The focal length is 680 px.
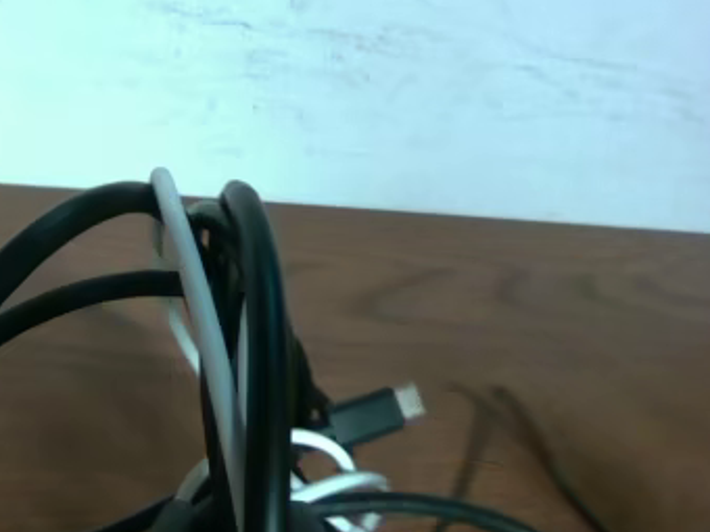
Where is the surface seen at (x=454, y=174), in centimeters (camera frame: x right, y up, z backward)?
(7.8, 7.5, -58.7)

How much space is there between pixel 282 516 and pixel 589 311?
0.56 metres

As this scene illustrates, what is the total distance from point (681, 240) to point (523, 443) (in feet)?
1.28

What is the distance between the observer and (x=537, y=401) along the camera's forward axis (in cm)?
50.2

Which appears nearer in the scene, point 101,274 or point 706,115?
point 101,274

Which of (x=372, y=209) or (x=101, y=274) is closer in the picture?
(x=101, y=274)

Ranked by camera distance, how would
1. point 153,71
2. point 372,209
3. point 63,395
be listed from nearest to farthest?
point 63,395
point 153,71
point 372,209

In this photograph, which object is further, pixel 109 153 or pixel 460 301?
pixel 460 301

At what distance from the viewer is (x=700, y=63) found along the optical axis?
58.7 cm

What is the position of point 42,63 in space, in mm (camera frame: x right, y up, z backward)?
(-188, 123, -389)

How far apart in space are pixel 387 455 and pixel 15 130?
12.32 inches

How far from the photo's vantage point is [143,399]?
370 millimetres

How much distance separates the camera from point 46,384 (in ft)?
1.15

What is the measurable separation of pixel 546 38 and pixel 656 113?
15.5 centimetres

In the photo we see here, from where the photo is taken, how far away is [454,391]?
18.73 inches

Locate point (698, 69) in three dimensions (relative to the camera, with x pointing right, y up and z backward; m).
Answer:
(0.265, 0.153, -0.592)

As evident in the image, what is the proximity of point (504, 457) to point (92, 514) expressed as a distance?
0.26 meters

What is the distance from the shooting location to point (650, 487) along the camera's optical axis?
487 mm

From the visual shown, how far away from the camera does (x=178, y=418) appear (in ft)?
1.22

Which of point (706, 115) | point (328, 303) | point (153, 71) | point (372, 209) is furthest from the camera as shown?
point (706, 115)

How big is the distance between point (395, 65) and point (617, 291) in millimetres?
303

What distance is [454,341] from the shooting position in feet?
1.68

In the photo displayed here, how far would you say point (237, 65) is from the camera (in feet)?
1.44
